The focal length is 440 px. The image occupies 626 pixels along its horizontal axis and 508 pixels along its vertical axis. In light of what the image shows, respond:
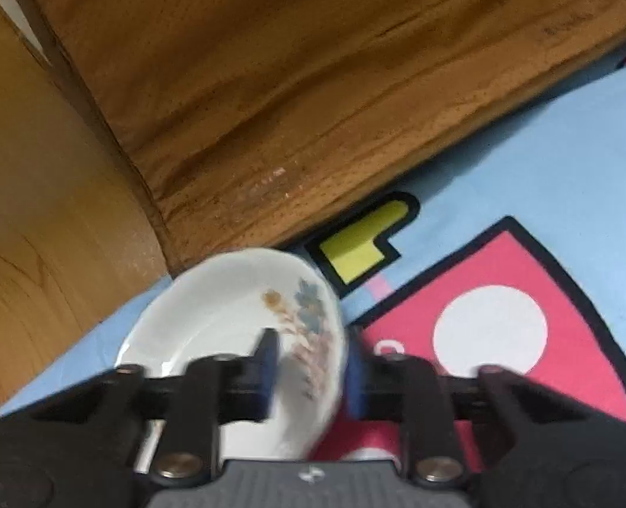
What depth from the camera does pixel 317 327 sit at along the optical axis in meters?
0.153

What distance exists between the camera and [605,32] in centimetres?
19.7

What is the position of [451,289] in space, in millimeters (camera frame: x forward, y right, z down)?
(166, 54, 14)

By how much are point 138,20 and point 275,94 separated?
9.5cm

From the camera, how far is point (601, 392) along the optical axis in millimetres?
115

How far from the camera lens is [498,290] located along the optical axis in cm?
15.6

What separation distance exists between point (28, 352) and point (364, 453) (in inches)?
10.47

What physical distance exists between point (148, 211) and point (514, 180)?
0.717 ft

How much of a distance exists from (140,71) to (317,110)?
10.9cm

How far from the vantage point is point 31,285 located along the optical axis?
273 mm

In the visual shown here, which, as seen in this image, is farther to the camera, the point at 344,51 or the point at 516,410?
the point at 344,51

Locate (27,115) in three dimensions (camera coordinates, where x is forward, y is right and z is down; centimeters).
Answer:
(22.1, -17.6, -8.3)

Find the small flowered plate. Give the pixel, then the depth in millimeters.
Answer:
[237, 328], 193 millimeters

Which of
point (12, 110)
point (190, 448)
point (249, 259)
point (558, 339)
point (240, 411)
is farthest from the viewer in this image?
point (12, 110)

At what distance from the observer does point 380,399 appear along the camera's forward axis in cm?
9.2

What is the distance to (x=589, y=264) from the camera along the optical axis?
14.3 cm

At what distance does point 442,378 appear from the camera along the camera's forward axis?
0.303 feet

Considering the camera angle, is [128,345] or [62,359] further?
[62,359]
